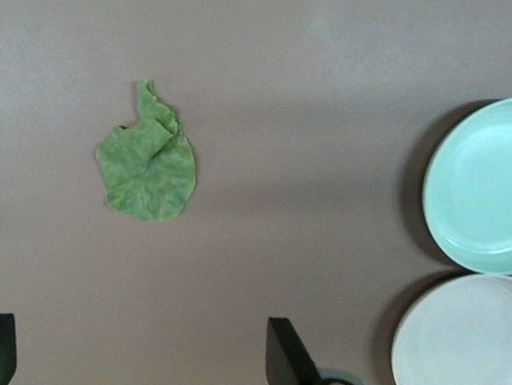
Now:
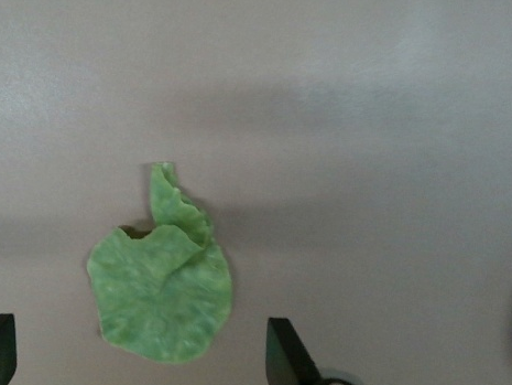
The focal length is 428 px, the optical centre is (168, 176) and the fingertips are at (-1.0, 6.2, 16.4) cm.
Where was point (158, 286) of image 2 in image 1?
[144, 165]
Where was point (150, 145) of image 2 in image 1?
[135, 69]
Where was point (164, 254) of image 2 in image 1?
[147, 140]
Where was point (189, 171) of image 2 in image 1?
[164, 86]
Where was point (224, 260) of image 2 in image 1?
[189, 147]
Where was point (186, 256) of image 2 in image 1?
[162, 142]
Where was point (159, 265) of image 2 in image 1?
[144, 149]
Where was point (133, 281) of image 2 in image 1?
[127, 164]
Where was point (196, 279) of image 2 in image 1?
[170, 160]
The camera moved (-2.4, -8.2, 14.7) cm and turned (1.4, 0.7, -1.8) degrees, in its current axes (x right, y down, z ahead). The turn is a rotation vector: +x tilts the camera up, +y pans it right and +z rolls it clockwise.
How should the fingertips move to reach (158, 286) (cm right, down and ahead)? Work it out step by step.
Same point in image 1: (144, 165)
Lens distortion: small
With the camera's turn undone = (144, 165) rotated by (-1.4, -0.7, 1.8) degrees = (139, 175)
Shift in y = 175 − 286 = -111 px
Pixels from centre = 175 − 176 = -1 px
Depth = (focal length × move down − pixels from centre × move ahead) / shift = (428 × (-8.2) − (-1) × 14.7) / (-111) = (-3509.6 − (-14.7)) / (-111) = -3494.9 / (-111) = 31.5 cm
Right of the camera = (x − centre x) × depth / focal length = (158 − 168) × 31.5 / 428 = -0.7 cm
Down from the camera = (y − centre y) × depth / focal length = (286 − 176) × 31.5 / 428 = 8.1 cm
Offset = (right, down, depth) − fingertips = (-0.7, 8.1, 31.5) − (-1.0, 6.2, 16.4) = (0.3, 1.9, 15.1) cm
Is that point where the fingertips would close? no
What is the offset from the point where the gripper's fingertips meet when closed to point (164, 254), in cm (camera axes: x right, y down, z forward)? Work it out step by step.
Same point in image 1: (147, 140)
Lens distortion: small
With the camera's turn undone = (147, 140) rotated by (-1.4, -0.7, 1.8) degrees = (143, 150)
Shift in y = 150 − 254 = -104 px
Pixels from centre = 150 − 176 = -26 px
Depth = (focal length × move down − pixels from centre × move ahead) / shift = (428 × (-8.2) − (-26) × 14.7) / (-104) = (-3509.6 − (-382.2)) / (-104) = -3127.4 / (-104) = 30.1 cm
Right of the camera = (x − centre x) × depth / focal length = (164 − 168) × 30.1 / 428 = -0.3 cm
Down from the camera = (y − centre y) × depth / focal length = (254 − 176) × 30.1 / 428 = 5.5 cm
Offset = (right, down, depth) − fingertips = (-0.3, 5.5, 30.1) − (-1.0, 6.2, 16.4) = (0.7, -0.7, 13.7) cm
Is that point where the fingertips would close? no
